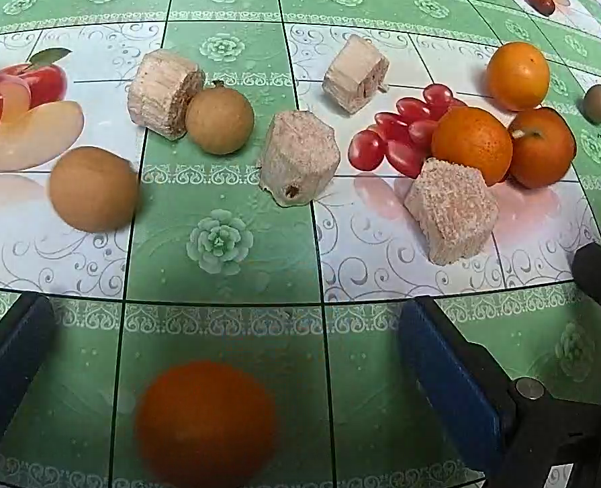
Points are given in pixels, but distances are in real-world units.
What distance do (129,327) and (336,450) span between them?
68 mm

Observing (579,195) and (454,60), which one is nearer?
(579,195)

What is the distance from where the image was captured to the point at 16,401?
2.97 inches

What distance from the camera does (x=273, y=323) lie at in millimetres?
118

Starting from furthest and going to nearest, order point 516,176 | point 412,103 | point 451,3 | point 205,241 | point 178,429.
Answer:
point 451,3 → point 412,103 → point 516,176 → point 205,241 → point 178,429

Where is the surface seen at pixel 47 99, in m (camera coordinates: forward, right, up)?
(0.142, -0.105, 0.060)

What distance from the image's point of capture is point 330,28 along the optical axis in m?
0.19

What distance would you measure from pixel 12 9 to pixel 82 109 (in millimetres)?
120

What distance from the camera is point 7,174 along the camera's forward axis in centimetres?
12.3

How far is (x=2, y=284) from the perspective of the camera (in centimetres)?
10.6

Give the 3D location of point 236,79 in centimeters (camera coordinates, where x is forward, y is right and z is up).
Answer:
(16.1, -2.6, 6.8)

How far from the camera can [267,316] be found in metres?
0.12

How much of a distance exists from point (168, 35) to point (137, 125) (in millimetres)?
61

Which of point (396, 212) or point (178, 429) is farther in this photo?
point (396, 212)

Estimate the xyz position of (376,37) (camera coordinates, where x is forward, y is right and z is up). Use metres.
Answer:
(0.191, 0.042, 0.103)

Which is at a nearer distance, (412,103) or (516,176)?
(516,176)

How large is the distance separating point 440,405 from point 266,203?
0.272 feet

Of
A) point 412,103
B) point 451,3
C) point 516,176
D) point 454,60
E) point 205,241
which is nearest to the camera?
point 205,241

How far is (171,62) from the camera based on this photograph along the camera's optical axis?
0.402ft

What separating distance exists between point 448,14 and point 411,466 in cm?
23.9

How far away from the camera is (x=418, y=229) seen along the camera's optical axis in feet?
0.46

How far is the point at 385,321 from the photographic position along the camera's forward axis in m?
0.12

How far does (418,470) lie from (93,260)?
0.12 metres
